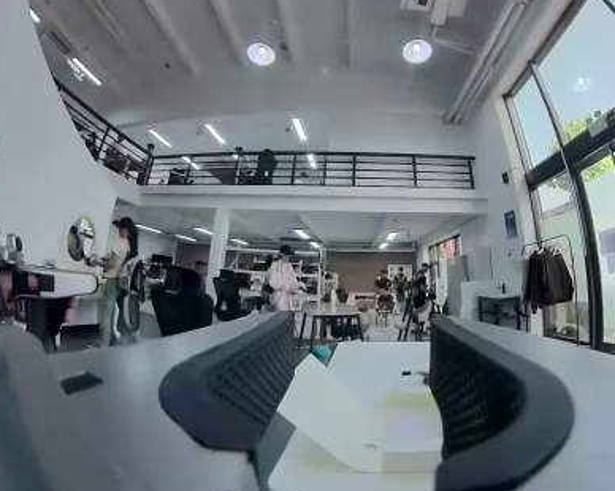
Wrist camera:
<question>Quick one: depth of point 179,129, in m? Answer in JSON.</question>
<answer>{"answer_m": 7.29}</answer>
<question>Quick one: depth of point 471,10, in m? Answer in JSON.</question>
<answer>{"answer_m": 2.29}</answer>
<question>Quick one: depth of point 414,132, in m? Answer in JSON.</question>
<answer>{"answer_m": 4.56}</answer>
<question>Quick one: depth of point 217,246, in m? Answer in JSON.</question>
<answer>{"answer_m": 4.78}</answer>
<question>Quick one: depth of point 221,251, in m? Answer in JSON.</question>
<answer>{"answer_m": 4.79}</answer>
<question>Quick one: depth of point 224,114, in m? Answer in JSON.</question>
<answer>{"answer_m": 5.60}</answer>
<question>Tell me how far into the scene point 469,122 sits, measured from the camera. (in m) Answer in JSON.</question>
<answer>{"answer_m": 4.06}</answer>
